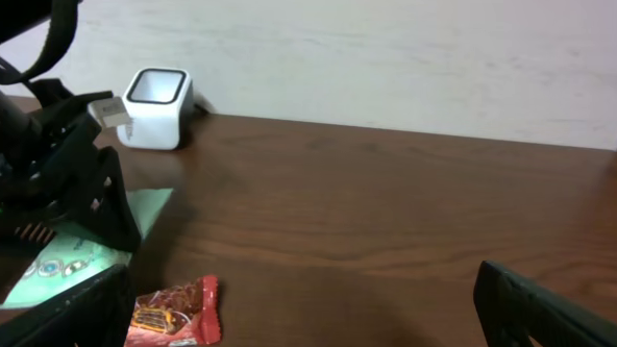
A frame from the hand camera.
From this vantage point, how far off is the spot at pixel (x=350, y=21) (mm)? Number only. 519
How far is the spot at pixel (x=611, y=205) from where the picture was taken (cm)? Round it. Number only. 45
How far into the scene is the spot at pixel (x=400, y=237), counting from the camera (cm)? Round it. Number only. 36
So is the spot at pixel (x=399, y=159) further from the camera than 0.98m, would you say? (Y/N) N
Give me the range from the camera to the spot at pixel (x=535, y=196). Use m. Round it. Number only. 0.45
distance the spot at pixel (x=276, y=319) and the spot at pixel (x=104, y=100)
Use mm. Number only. 216
